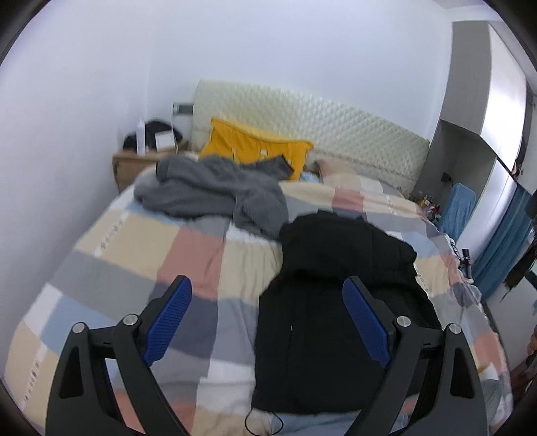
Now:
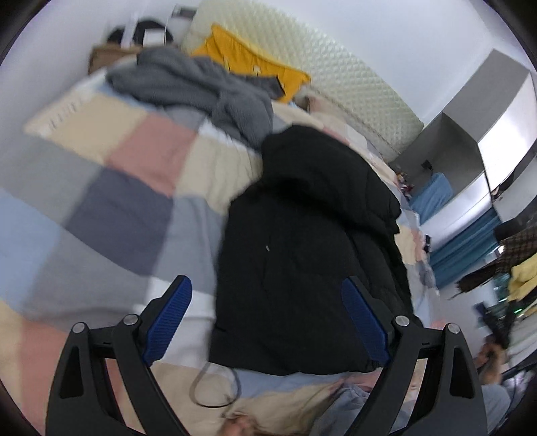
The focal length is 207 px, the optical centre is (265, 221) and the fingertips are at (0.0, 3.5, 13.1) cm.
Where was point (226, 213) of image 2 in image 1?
[257, 305]
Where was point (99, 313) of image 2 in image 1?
[174, 384]
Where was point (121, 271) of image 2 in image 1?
[187, 356]
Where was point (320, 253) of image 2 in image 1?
[335, 321]
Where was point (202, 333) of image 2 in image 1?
[247, 392]
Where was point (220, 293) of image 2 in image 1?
[257, 364]
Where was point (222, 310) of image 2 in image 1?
[258, 373]
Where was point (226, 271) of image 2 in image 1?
[259, 346]
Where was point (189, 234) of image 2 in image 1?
[232, 326]
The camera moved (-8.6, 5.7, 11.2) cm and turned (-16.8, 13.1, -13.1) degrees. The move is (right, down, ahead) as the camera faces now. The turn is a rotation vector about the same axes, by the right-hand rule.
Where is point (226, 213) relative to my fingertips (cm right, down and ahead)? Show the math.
In image 1: (257, 305)
Lens distortion: small
With the camera's turn undone = (257, 305) rotated by (16.8, -13.1, 13.1) degrees = (199, 233)
Parallax in x = 199 - 226 = -27 px
Pixels from centre = 199 - 265 = -66 px
Depth = (focal length * move right - pixels from centre * move ahead) / parallax = (207 * (-8.6) - (-66) * 11.2) / (-27) = (-1780.2 - (-739.2)) / (-27) = -1041 / (-27) = 38.6 cm
Right of the camera = (x - centre x) * depth / focal length = (226 - 265) * 38.6 / 207 = -7.3 cm
Down from the camera = (y - centre y) * depth / focal length = (213 - 221) * 38.6 / 207 = -1.5 cm
From the fingertips = (right, down, depth) - fingertips = (-7.3, -1.5, 38.6) - (0.0, 3.5, 13.1) = (-7.3, -5.0, 25.5) cm
Between the fingers? no
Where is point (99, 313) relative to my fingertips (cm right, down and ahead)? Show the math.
In image 1: (174, 384)
Lens distortion: too large to triangulate
Depth ≈ 18.3 cm
Right of the camera ≈ -21.6 cm
Down from the camera ≈ 12.0 cm
From the fingertips = (right, down, depth) - fingertips = (-21.6, 12.0, 18.3) - (0.0, 3.5, 13.1) = (-21.6, 8.5, 5.2) cm
Between the fingers? no
